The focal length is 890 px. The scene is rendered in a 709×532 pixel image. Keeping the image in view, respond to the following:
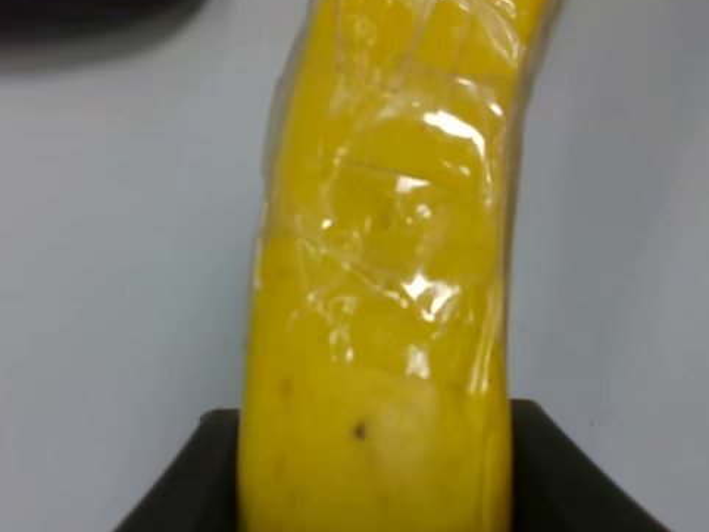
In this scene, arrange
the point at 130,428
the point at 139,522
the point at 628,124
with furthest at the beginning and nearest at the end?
the point at 130,428, the point at 628,124, the point at 139,522

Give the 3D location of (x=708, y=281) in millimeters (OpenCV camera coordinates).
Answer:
(119, 5, 306)

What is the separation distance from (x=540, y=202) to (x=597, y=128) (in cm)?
3.1

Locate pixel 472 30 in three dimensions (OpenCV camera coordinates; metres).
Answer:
(0.014, -0.028, 0.106)

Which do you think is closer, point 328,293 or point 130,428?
point 328,293

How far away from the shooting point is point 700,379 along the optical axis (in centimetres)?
30.9

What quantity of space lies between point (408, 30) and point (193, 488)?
0.057 m

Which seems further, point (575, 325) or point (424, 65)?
point (575, 325)

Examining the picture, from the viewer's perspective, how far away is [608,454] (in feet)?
1.037

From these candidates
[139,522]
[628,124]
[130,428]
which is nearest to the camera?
[139,522]

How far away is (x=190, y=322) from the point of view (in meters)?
0.339

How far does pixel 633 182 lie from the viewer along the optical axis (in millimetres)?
308

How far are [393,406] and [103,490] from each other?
286 mm

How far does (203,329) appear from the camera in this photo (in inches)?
13.33

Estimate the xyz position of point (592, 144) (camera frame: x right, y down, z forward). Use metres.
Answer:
(0.081, -0.042, 0.309)

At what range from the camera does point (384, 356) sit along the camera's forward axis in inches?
3.74

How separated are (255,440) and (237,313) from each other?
0.793 ft

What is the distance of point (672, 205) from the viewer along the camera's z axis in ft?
1.003

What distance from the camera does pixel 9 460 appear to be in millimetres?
357

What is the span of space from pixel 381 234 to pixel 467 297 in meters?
0.012

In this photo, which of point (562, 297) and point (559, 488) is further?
point (562, 297)

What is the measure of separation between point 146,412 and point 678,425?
7.64 inches

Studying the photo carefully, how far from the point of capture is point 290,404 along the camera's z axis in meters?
0.095
